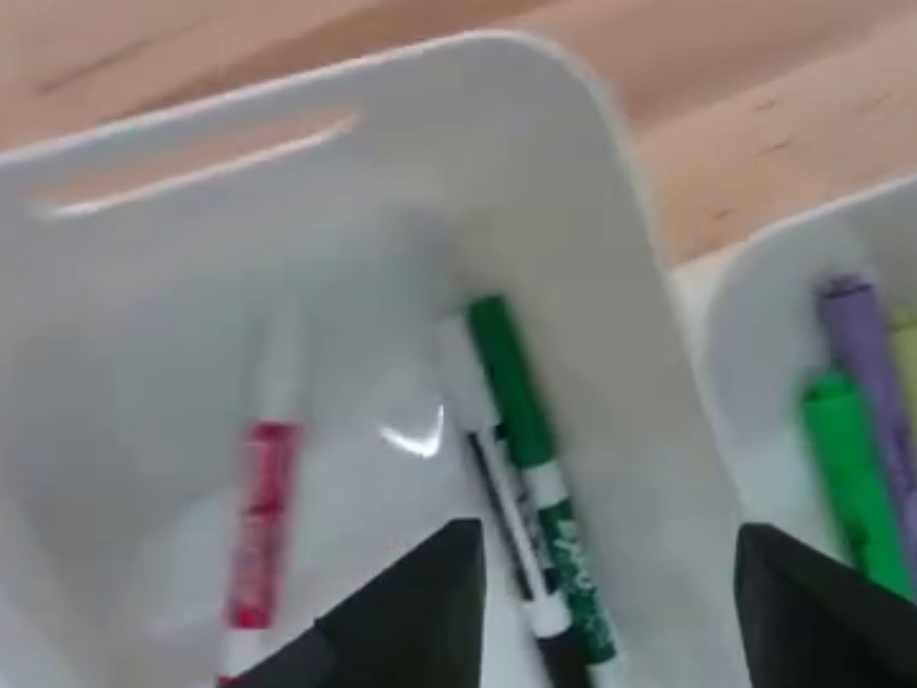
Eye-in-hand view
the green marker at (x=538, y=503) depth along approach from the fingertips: 10.7 cm
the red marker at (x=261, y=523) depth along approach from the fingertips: 8.1 cm
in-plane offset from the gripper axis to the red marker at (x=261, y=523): Left: 8.0 cm, then down: 3.4 cm
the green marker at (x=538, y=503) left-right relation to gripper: Left
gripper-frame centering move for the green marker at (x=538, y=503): Left: 1.4 cm, then down: 4.1 cm
